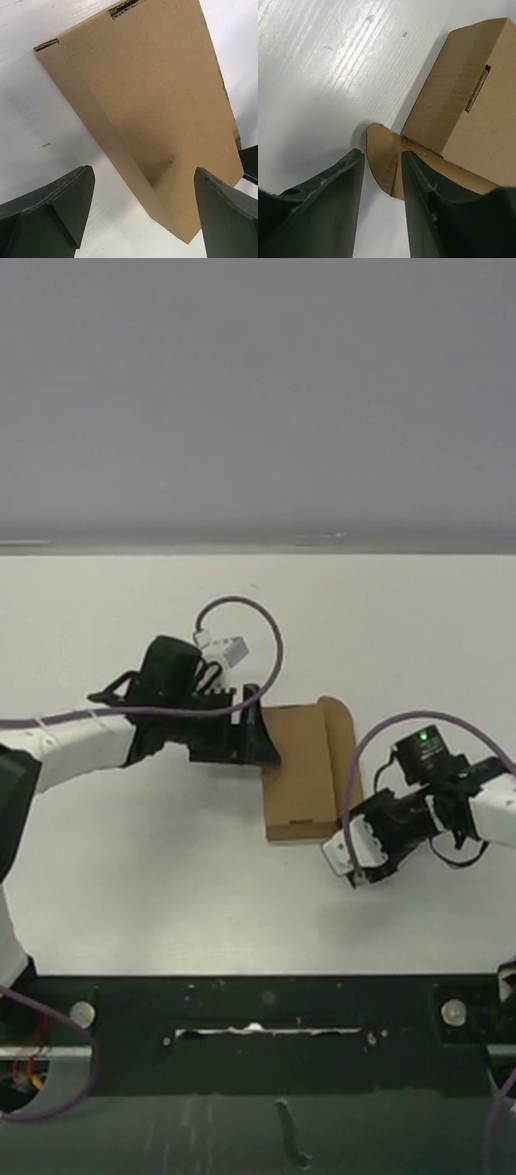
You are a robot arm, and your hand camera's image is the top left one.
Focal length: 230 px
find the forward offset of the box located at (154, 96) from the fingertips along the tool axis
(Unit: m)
Still 0.030 meters.

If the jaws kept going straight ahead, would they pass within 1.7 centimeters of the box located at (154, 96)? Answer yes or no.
no

